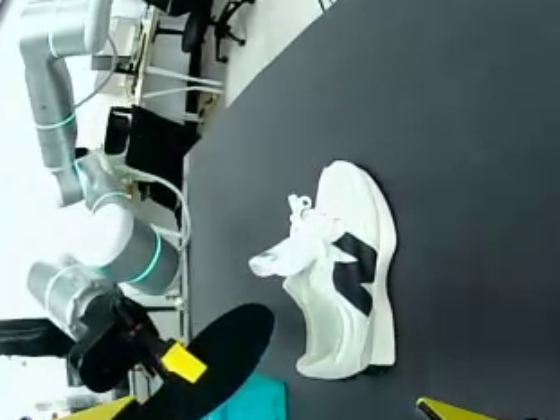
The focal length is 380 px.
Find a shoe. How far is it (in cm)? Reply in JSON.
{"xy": [332, 262], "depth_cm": 45.7}
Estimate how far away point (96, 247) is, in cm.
55.6
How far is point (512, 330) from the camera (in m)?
0.329
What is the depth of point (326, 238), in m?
0.471
